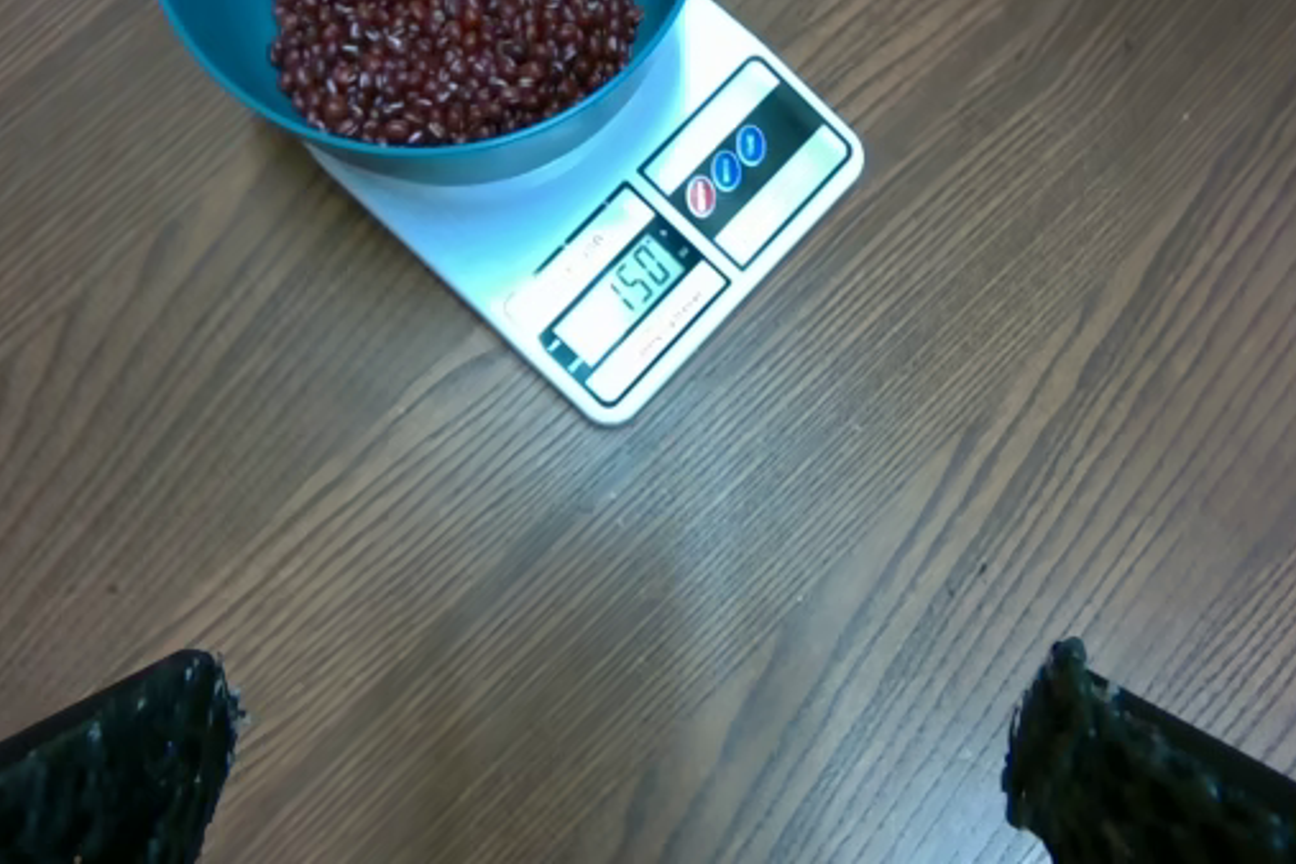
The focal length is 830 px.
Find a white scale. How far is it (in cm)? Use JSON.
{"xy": [637, 236], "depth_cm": 31.3}
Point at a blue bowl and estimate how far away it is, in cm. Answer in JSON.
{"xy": [476, 162], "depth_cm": 24.9}
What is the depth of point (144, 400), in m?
0.320
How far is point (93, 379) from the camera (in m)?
0.321
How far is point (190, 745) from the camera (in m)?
0.087
